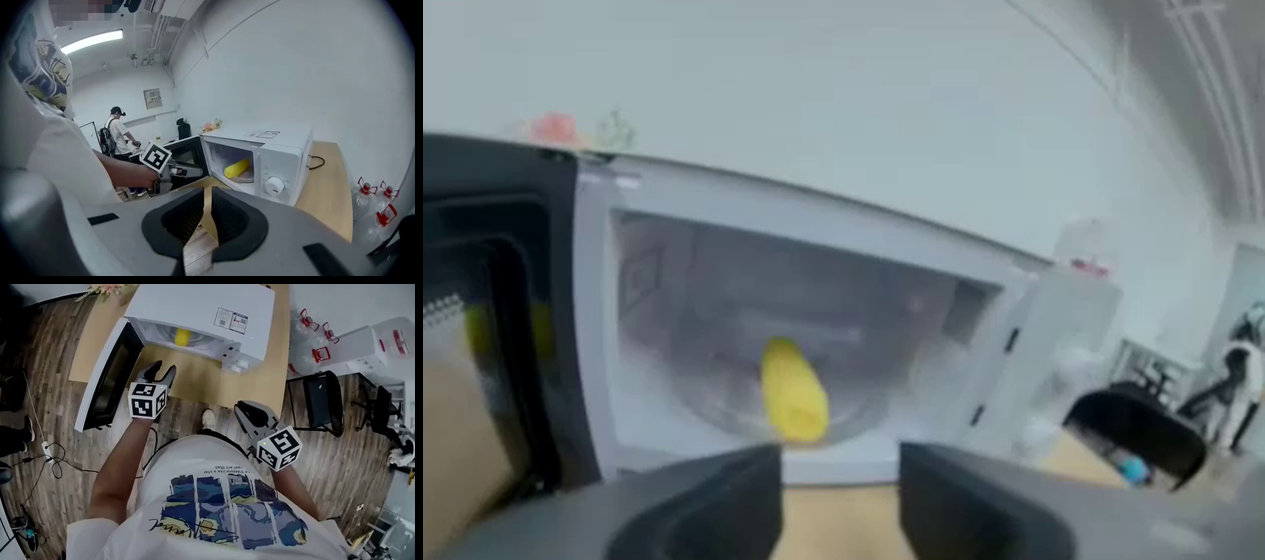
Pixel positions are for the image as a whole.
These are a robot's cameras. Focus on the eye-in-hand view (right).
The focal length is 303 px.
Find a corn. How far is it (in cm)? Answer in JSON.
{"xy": [792, 392], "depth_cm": 22.7}
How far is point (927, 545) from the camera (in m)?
0.09
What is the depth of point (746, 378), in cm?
32.2
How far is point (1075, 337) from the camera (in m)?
0.21
